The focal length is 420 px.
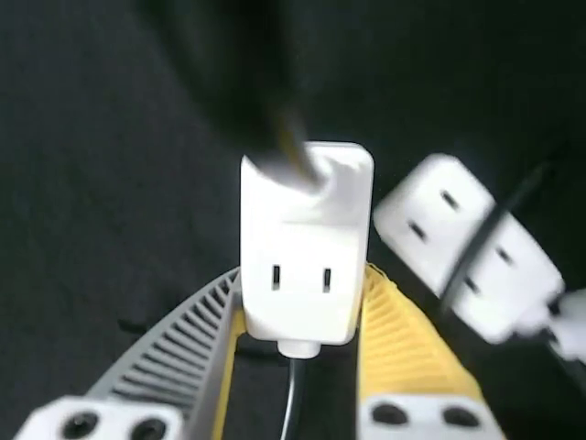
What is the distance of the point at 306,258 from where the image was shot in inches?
4.09

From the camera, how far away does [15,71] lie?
0.140m

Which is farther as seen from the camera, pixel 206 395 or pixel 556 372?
pixel 556 372

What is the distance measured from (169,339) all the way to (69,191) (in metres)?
0.079

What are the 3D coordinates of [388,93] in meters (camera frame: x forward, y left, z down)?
(0.126, -0.032, -0.036)

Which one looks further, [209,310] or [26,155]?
[26,155]

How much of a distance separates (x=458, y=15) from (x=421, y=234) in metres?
0.064

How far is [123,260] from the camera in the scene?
5.76 inches

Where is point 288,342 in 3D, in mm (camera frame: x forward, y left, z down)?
(112, -2, 34)

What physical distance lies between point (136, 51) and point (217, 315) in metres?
0.088

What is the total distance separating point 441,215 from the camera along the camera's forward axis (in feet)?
0.368

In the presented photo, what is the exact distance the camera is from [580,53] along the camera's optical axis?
0.117 m

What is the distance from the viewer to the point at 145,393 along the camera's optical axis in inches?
3.12

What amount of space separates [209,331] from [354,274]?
3.8cm

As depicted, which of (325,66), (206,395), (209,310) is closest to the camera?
(206,395)

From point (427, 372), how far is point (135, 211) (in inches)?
4.08

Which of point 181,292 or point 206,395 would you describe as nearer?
point 206,395

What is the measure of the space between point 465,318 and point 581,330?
0.028m

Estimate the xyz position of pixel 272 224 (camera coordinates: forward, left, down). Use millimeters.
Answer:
(102, 3, 2)

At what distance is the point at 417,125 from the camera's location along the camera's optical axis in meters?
0.126

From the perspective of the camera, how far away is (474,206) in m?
0.111

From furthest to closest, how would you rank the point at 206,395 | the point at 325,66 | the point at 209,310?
the point at 325,66 → the point at 209,310 → the point at 206,395

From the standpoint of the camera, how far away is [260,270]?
0.346 feet
